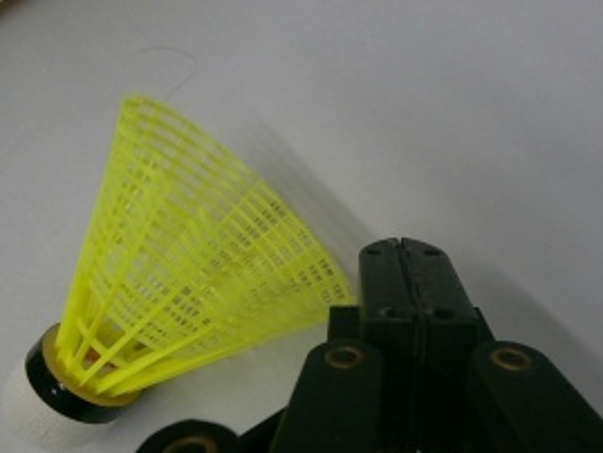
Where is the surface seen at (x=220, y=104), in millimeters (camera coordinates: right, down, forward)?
(-26, -40, 165)

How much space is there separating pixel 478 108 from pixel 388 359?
9.7 cm

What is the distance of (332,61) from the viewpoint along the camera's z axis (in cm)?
16.3

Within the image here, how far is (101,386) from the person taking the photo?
11.0 cm

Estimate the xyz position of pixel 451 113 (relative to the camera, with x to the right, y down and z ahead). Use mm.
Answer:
(46, -34, 145)

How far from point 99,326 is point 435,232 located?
85 millimetres

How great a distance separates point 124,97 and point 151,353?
0.104 meters

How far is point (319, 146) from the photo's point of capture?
150 millimetres

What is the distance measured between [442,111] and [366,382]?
0.342 feet

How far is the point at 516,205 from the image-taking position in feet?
0.422

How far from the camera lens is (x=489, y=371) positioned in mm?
65

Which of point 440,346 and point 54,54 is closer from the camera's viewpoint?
point 440,346

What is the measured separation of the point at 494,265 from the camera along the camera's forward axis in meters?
0.124

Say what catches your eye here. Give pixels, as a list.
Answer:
- shuttlecock (178, 299)

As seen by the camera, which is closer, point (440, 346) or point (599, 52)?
point (440, 346)

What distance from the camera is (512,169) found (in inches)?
5.24

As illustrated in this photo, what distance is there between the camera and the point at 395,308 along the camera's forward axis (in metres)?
0.079

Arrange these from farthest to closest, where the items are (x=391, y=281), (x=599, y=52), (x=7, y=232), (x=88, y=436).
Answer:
(x=7, y=232), (x=599, y=52), (x=88, y=436), (x=391, y=281)
